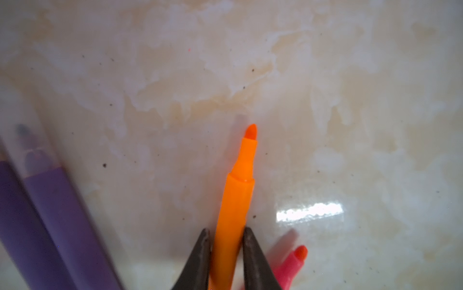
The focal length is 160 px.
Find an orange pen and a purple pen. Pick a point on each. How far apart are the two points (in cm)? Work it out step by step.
Orange pen: pixel (238, 189), depth ≈ 8.0 cm
Purple pen: pixel (50, 190), depth ≈ 8.6 cm
Offset in the image plane ≈ 10.0 cm
Depth offset = 8.6 - 8.0 = 0.6 cm
Distance = √(offset in the image plane² + depth offset²) = √(10.0² + 0.6²) = 10.0 cm
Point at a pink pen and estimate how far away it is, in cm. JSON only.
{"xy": [285, 273], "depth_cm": 9.3}
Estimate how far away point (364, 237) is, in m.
0.09
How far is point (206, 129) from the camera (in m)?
0.09
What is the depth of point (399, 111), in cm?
8.3
